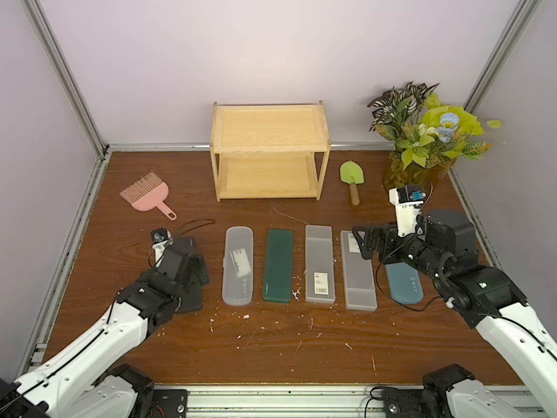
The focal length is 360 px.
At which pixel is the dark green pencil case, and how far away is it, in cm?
(277, 282), 90.4 cm
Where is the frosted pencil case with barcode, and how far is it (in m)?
(319, 239), 0.988 m
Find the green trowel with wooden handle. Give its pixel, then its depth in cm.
(351, 173), 115.7 cm
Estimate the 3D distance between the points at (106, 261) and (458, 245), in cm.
83.8
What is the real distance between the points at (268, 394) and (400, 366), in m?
0.30
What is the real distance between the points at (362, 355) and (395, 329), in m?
0.11
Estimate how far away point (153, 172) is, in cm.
116.3
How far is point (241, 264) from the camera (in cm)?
94.6
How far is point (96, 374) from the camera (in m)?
0.50
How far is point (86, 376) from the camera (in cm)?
47.4
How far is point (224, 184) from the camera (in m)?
1.11
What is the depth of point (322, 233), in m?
1.00
